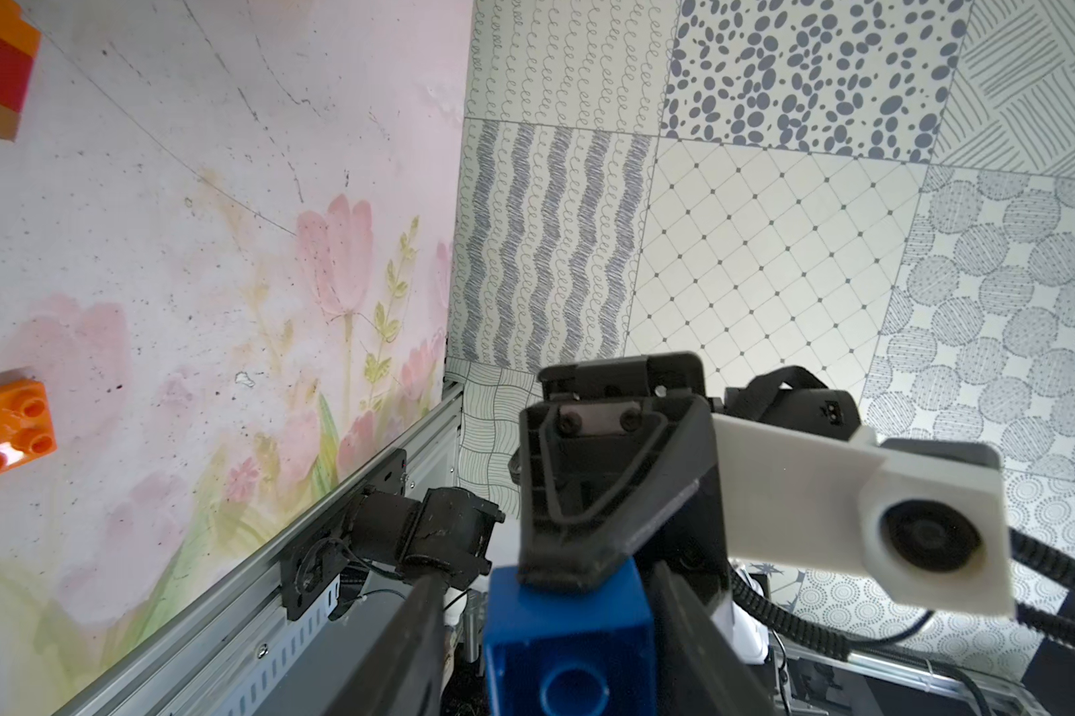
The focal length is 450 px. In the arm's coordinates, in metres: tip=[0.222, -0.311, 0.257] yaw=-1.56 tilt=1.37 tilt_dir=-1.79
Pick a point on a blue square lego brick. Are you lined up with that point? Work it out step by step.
Blue square lego brick: at (568, 645)
Going straight down, the gripper lands: left of the image
Gap right in the image ~ -0.010 m, after correcting for the viewing angle (in raw pixels, the point is right of the landing spot)
Gap up in the image ~ 0.010 m
Image right, in the arm's axes = (cos(yaw), sin(yaw)) = (cos(-1.56), sin(-1.56)) = (0.011, -1.000)
Image up, in the arm's axes = (-sin(yaw), cos(yaw)) = (1.000, 0.011)
Move = gap right * image right + gap up * image up = -0.010 * (0.011, -1.000) + 0.010 * (1.000, 0.011) = (0.010, 0.010) m
Target = tip + move = (0.222, -0.311) + (0.010, 0.010) = (0.232, -0.301) m
Distance to move = sqrt(0.010**2 + 0.010**2) = 0.014 m
Lined up (within 0.02 m)? 0.014 < 0.02, so yes
